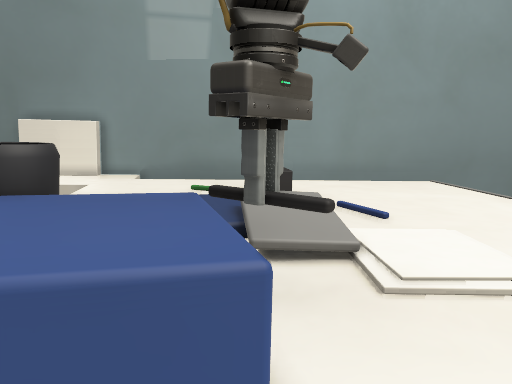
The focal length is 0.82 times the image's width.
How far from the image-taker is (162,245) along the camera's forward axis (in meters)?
0.205

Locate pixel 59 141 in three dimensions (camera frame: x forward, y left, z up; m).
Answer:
(1.378, 0.639, 0.164)

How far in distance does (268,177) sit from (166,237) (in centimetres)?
22.4

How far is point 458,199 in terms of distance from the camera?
41.86 inches

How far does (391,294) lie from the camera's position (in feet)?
1.372

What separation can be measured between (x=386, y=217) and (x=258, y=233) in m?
0.353

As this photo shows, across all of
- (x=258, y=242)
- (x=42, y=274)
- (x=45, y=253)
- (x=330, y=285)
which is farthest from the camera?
(x=258, y=242)

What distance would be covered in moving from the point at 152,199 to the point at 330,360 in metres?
0.180

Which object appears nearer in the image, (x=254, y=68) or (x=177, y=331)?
(x=177, y=331)

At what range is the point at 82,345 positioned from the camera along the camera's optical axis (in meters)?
0.166

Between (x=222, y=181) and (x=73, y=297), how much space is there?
1172 millimetres

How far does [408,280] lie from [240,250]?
29.5 cm

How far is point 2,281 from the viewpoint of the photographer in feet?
0.514

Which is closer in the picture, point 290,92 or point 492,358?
point 492,358

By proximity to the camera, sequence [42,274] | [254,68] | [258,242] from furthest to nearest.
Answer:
1. [258,242]
2. [254,68]
3. [42,274]

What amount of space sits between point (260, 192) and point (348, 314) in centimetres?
13.7

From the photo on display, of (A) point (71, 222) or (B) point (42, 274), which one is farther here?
(A) point (71, 222)

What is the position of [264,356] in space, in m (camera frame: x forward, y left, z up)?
(0.189, -0.004, -0.073)

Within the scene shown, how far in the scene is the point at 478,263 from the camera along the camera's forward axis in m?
0.483

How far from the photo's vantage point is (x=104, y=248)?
7.79 inches

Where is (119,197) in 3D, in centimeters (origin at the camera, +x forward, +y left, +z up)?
(34.7, 11.2, -0.4)

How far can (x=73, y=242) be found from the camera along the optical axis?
207 mm

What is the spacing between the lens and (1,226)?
23.7 centimetres
